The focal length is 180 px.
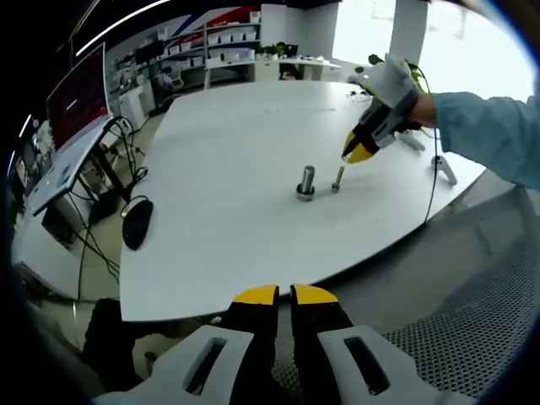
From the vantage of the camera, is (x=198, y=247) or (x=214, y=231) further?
(x=214, y=231)

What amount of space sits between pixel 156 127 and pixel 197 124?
2.872 meters

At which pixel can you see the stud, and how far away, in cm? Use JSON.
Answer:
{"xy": [338, 178], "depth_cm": 35.2}

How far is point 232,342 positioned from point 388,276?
29.3 centimetres

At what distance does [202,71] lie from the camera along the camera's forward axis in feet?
11.198

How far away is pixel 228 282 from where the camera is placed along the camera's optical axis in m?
0.242

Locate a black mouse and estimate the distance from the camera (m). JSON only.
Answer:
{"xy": [137, 222], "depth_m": 0.270}

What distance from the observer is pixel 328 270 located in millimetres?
258

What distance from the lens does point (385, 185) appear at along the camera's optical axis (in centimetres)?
38.5

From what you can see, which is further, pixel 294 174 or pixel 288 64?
pixel 288 64

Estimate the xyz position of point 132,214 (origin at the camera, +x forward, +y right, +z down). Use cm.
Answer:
(27.4, -31.0, 2.0)

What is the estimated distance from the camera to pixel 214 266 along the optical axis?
0.256m

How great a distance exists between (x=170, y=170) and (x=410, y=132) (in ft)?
2.717

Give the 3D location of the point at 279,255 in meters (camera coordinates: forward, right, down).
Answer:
(0.274, -0.003, 0.079)

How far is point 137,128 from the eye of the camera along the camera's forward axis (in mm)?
2343

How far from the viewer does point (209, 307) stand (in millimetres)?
215

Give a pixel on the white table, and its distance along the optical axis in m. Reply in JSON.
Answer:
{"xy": [229, 161], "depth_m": 0.417}

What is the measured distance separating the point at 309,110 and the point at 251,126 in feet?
0.867

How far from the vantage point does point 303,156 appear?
1.426 feet

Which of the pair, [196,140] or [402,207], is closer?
[402,207]
